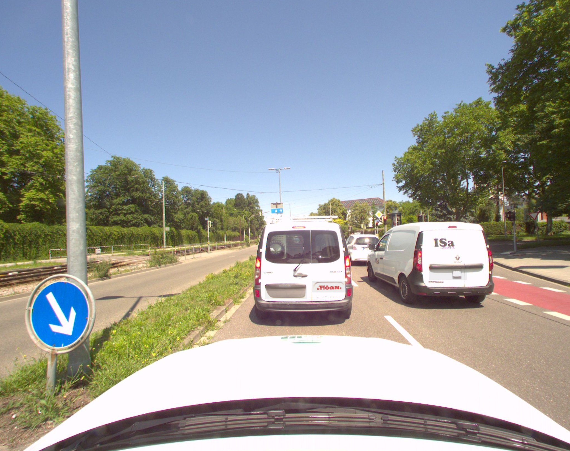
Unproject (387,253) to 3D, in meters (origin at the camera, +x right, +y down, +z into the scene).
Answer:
(2.68, 0.72, 6.82)

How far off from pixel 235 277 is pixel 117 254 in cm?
2722

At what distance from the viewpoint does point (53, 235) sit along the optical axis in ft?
80.5

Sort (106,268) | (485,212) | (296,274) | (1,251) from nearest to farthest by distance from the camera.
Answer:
(296,274) < (106,268) < (1,251) < (485,212)

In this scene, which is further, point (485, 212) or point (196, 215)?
point (485, 212)

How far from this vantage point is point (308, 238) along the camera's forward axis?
14.8 ft

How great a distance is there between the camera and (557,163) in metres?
15.3

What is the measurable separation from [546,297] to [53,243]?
1267 inches

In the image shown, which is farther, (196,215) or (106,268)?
(196,215)

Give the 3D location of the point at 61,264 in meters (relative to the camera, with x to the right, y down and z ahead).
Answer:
(-15.32, 2.71, 19.20)

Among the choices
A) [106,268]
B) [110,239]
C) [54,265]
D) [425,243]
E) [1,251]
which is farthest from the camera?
[110,239]

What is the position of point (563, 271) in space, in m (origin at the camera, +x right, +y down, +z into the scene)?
(9.42, 1.55, 8.55)

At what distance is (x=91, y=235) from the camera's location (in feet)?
94.7

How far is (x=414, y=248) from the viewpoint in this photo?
17.7 ft

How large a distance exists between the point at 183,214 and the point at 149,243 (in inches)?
670

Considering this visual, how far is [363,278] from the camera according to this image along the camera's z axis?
8.96m

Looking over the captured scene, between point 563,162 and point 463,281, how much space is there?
2087 centimetres

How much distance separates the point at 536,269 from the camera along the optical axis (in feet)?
30.9

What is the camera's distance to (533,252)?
16891mm

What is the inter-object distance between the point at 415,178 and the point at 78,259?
4206cm

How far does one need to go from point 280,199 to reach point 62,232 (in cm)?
2026

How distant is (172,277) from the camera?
10882 mm

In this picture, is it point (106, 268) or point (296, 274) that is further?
point (106, 268)
